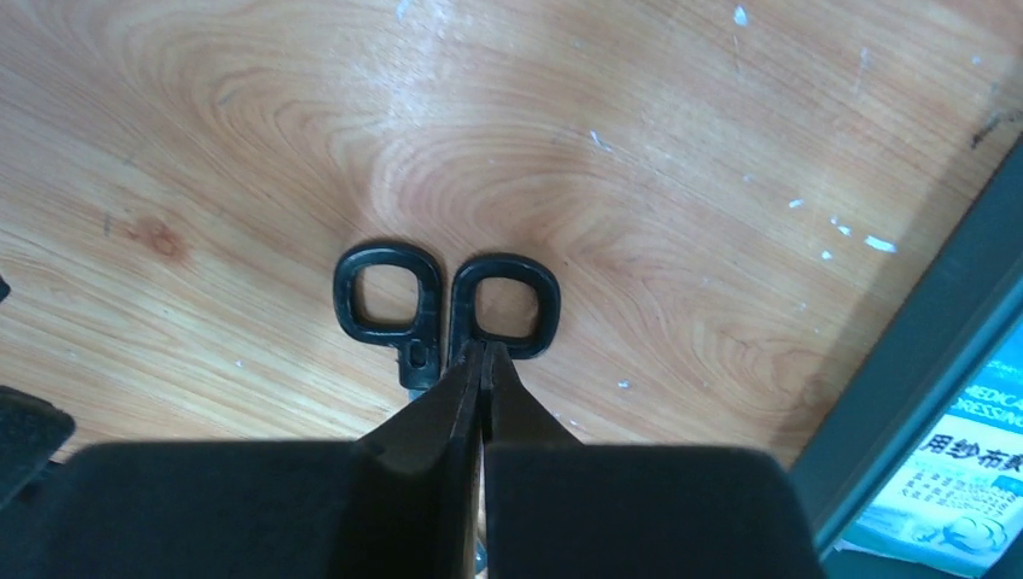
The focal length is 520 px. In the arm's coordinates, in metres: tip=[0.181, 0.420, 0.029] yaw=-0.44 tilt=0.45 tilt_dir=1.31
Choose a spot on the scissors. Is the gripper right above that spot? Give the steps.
Scissors: at (414, 338)
Where the gripper would land: (489, 339)
Gap right in the picture ≈ -0.021 m
Gap up in the picture ≈ 0.002 m
Picture right, in the arm's axes = (cos(yaw), sin(yaw)) = (cos(-0.44), sin(-0.44)) = (0.905, -0.426)
Picture up, in the arm's axes = (-sin(yaw), cos(yaw)) = (0.426, 0.905)
Move = gap right · picture right + gap up · picture up = -0.021 · (0.905, -0.426) + 0.002 · (0.426, 0.905) = (-0.018, 0.011) m
Goal = tip + move = (0.181, 0.420) + (-0.018, 0.011) = (0.163, 0.431) m
Distance to move = √((-0.018)² + 0.011²) = 0.021 m
Lined up (within 0.02 m)? 0.021 ≥ 0.02, so no
